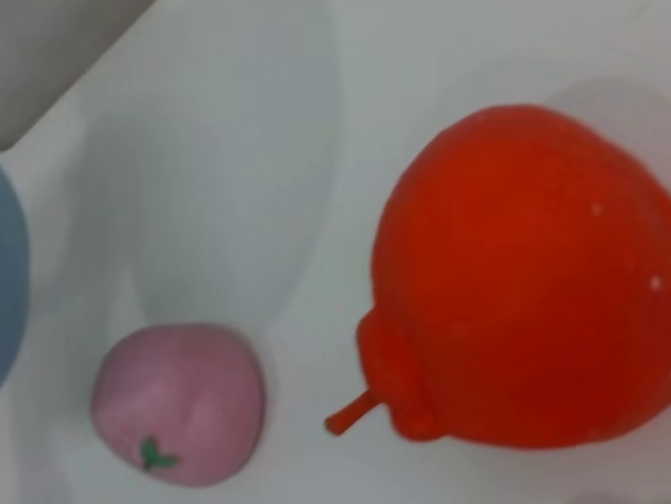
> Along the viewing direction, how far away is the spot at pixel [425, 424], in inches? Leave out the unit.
9
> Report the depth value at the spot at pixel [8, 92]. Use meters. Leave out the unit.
0.53
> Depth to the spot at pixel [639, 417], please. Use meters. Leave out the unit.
0.21
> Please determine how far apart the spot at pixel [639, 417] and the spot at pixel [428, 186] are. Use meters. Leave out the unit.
0.07
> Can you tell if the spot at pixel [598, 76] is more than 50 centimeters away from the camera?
no
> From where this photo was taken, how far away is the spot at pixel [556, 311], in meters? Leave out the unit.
0.19
